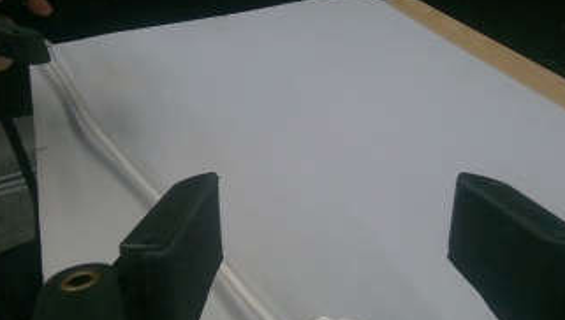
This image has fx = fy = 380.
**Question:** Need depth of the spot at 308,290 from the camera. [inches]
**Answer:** about 9.7 in

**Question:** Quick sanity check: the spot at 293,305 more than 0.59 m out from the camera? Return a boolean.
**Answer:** false

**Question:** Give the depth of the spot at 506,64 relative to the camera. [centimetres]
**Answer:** about 49.3 cm

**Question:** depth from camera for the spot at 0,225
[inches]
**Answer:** about 44.5 in

